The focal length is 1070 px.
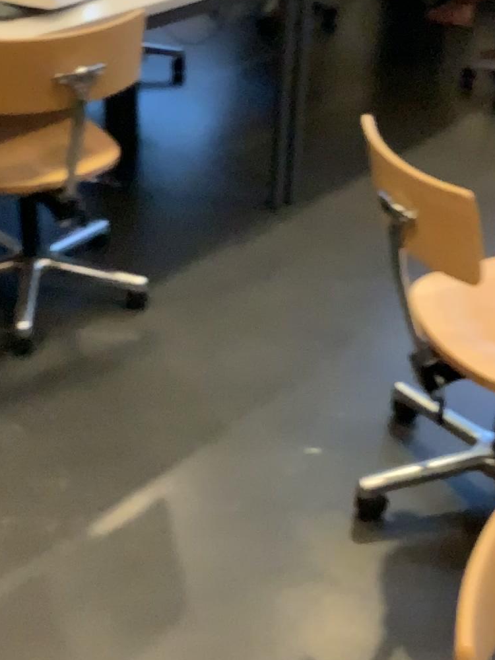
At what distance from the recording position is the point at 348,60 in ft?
14.0

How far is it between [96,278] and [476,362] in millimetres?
1262

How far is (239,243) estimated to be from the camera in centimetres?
302

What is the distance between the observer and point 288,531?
205cm

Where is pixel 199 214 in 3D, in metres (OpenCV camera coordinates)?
(-0.14, -0.34, 3.16)

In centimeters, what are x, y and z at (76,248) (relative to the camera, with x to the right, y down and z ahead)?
(-47, -22, 289)

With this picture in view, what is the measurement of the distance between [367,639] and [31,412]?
905 mm

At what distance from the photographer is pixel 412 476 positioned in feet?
6.78

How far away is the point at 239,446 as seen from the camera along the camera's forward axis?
7.40 ft

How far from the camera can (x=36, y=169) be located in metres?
2.49

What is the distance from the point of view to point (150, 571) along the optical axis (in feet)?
6.39

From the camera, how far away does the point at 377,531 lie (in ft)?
6.69

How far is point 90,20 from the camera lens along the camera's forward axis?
2.24 m

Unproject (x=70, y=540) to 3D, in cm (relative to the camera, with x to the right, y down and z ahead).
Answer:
(-33, 39, 200)
